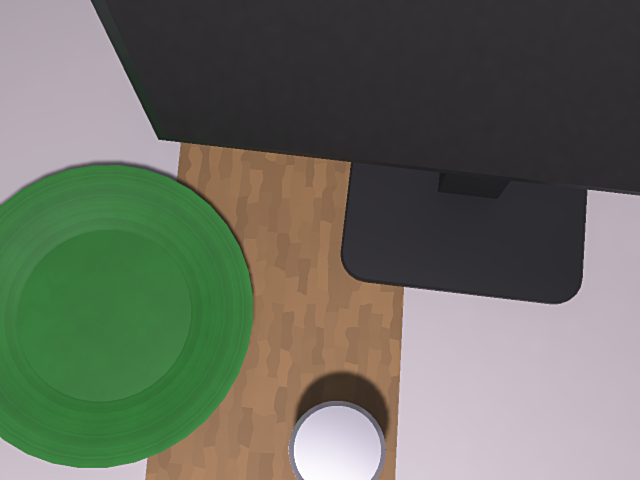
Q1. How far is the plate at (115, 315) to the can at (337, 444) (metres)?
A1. 0.250m

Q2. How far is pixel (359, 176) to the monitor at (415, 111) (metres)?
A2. 0.219m

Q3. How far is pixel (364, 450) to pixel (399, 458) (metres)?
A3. 0.118m

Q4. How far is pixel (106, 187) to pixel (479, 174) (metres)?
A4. 0.336m

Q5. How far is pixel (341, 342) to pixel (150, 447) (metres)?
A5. 0.189m

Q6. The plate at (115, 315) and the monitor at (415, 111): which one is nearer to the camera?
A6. the monitor

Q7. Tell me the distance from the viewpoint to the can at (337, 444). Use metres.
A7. 0.698m

